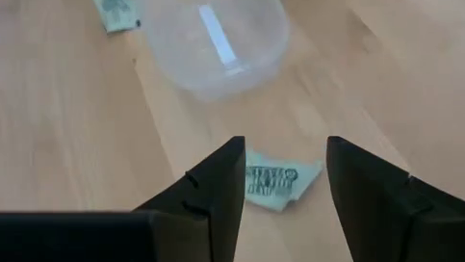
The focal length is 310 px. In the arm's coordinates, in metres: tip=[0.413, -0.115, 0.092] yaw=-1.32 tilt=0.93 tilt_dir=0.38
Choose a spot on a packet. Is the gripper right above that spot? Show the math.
Packet: at (276, 180)
Spot straight below the gripper: (296, 206)
Offset right in the image ~ -0.012 m
Offset up in the image ~ 0.015 m
Image right, in the arm's axes = (cos(yaw), sin(yaw)) = (cos(-1.32), sin(-1.32)) = (0.248, -0.969)
Image up, in the arm's axes = (-sin(yaw), cos(yaw)) = (0.969, 0.248)
Move = offset right * image right + offset up * image up = -0.012 * (0.248, -0.969) + 0.015 * (0.969, 0.248) = (0.012, 0.015) m
New position = tip + move = (0.413, -0.115) + (0.012, 0.015) = (0.425, -0.100) m
Distance to move = sqrt(0.012**2 + 0.015**2) = 0.019 m
Lined up (within 0.02 m)? 0.019 < 0.02, so yes
